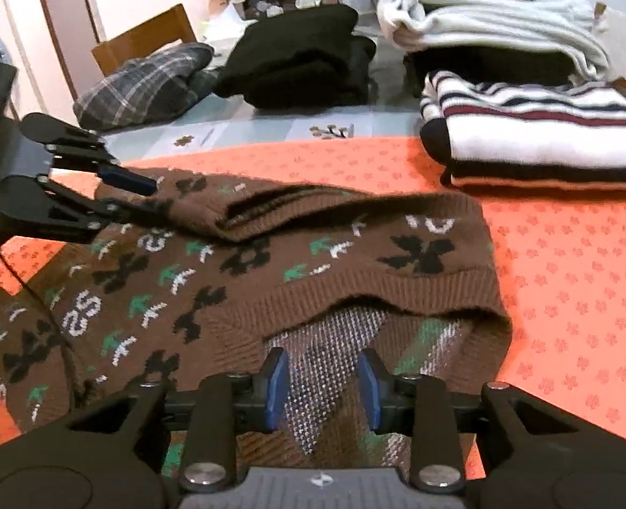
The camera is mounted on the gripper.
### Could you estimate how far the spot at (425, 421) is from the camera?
about 2.9 in

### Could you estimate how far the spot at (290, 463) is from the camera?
about 7.6 in

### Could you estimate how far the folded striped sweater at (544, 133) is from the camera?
about 11.7 in

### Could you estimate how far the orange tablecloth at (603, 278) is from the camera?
about 10.3 in

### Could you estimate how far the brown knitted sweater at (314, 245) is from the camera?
about 12.2 in

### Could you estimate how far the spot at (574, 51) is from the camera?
about 15.2 in

